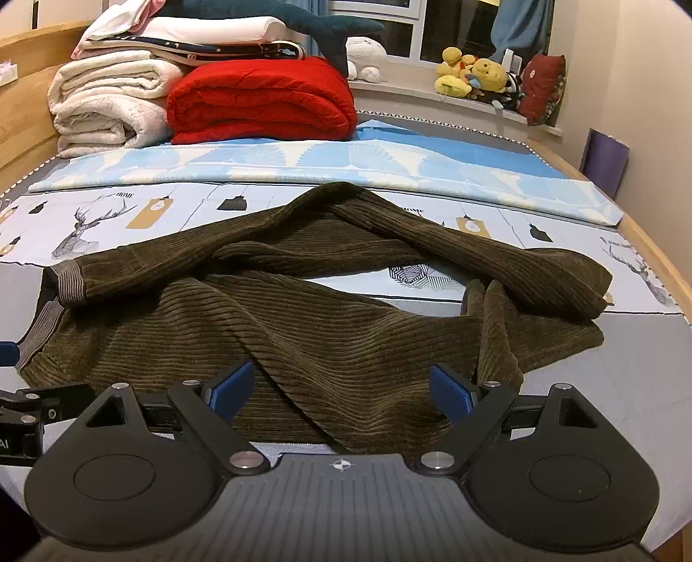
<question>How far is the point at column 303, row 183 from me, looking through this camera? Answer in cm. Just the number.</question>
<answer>65.1</answer>
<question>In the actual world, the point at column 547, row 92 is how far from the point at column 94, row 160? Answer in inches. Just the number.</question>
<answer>70.3</answer>
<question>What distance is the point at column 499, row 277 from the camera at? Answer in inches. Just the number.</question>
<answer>13.7</answer>
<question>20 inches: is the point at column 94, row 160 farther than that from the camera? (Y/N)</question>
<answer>Y</answer>
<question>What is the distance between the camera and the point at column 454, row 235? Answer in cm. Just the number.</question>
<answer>39.5</answer>
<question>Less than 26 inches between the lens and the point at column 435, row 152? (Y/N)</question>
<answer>N</answer>
